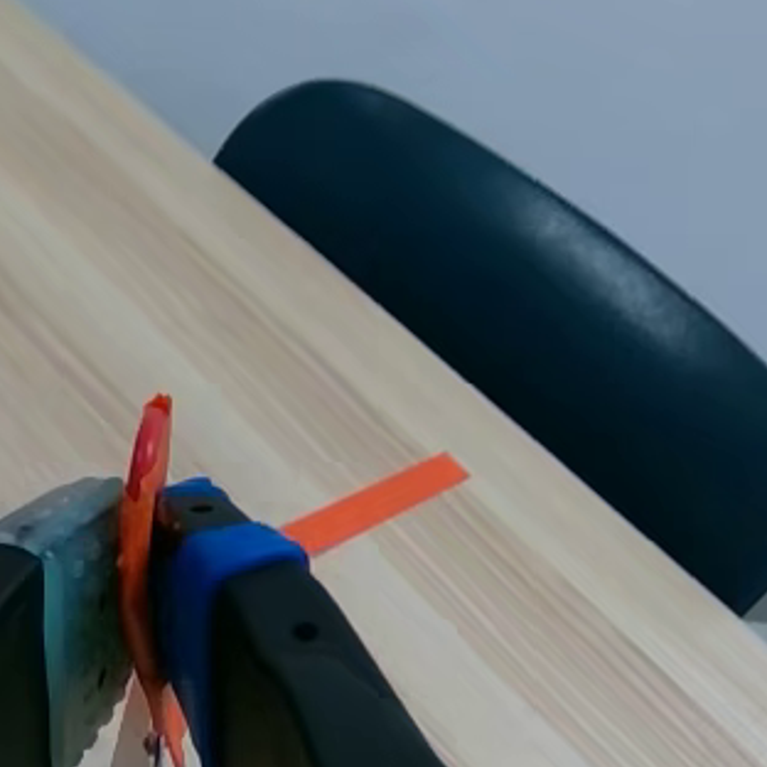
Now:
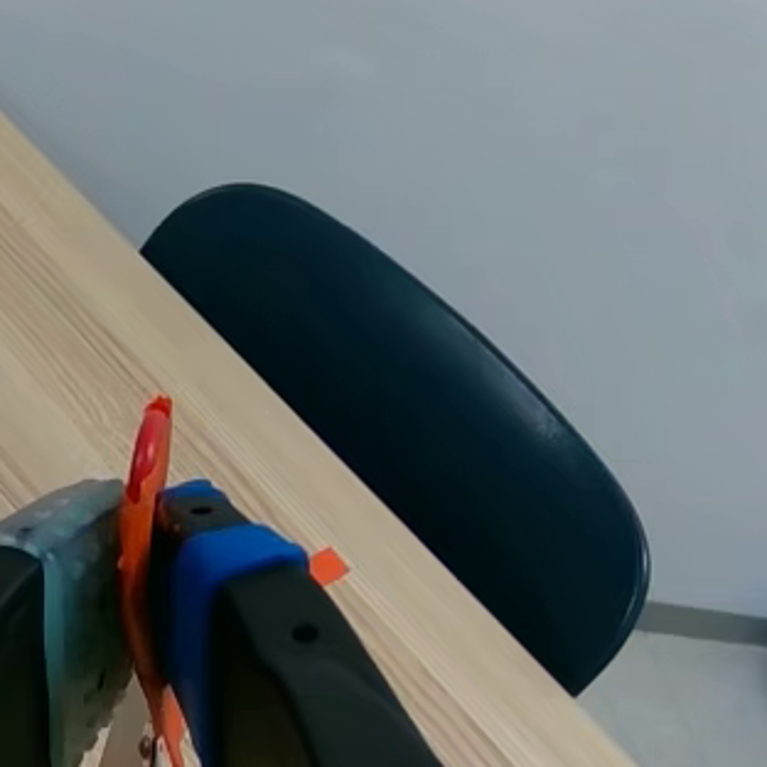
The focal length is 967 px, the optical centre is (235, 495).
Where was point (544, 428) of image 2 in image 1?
[682, 322]
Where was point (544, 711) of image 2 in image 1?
[709, 632]
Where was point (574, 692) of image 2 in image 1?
[740, 611]
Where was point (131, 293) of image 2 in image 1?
[204, 198]
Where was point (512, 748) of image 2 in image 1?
[677, 669]
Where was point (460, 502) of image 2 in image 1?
[587, 408]
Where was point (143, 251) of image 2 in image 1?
[217, 160]
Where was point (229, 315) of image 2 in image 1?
[313, 223]
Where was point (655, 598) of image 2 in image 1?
hidden
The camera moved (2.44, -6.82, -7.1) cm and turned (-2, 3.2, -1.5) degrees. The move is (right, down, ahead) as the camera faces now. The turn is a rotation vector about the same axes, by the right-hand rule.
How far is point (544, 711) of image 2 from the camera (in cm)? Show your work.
Match in image 1: (709, 632)
Lens distortion: small
Without the rotation = (709, 632) rotated by (2, -3.2, 1.5) degrees = (639, 606)
Shift in y = 606 - 711 = -105 px
Pixels from centre = 606 - 495 = 111 px
Depth = (focal length * move down - pixels from centre * move ahead) / shift = (967 * (-6.82) - 111 * (-7.1)) / (-105) = (-6594.94 - (-788.1)) / (-105) = -5806.84 / (-105) = 55.3 cm
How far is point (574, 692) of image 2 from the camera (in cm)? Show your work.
Match in image 1: (740, 611)
Lens distortion: small
Without the rotation = (740, 611) rotated by (2, -3.2, 1.5) degrees = (669, 586)
Shift in y = 586 - 692 = -106 px
Pixels from centre = 586 - 495 = 91 px
Depth = (focal length * move down - pixels from centre * move ahead) / shift = (967 * (-6.82) - 91 * (-7.1)) / (-106) = (-6594.94 - (-646.1)) / (-106) = -5948.84 / (-106) = 56.1 cm
